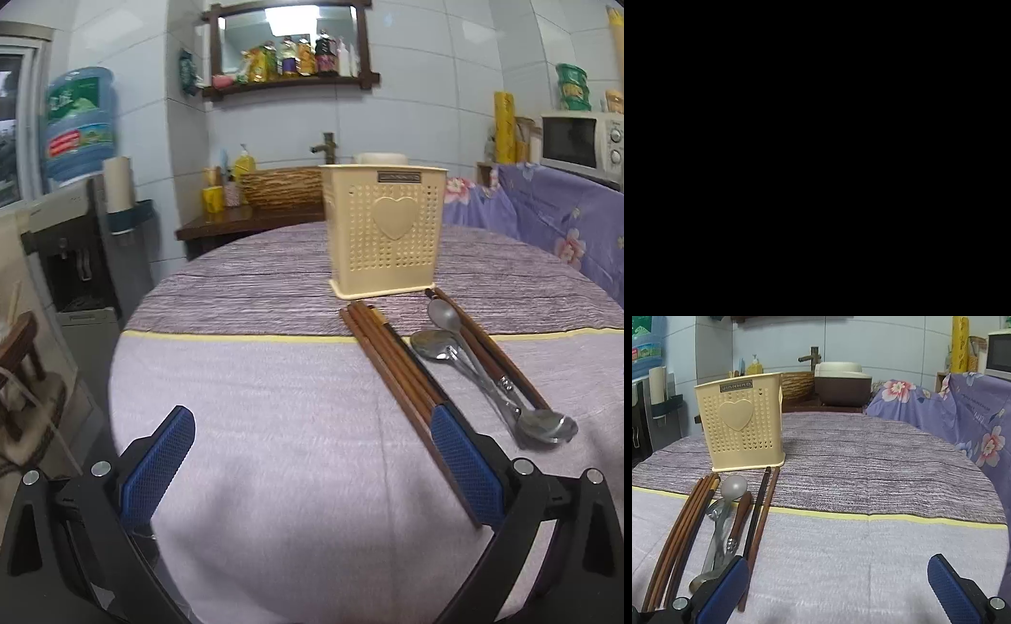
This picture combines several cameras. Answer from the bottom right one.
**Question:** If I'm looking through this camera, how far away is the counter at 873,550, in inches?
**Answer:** roughly 7.8 inches

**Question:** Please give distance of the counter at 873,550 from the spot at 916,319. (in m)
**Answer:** roughly 1.394 meters

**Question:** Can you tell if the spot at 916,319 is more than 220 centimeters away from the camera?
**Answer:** no

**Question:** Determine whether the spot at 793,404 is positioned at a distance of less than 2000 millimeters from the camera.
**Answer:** yes

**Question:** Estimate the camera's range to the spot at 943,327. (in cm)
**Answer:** roughly 101.4 centimeters

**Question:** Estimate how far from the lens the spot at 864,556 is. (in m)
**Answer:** roughly 0.192 meters

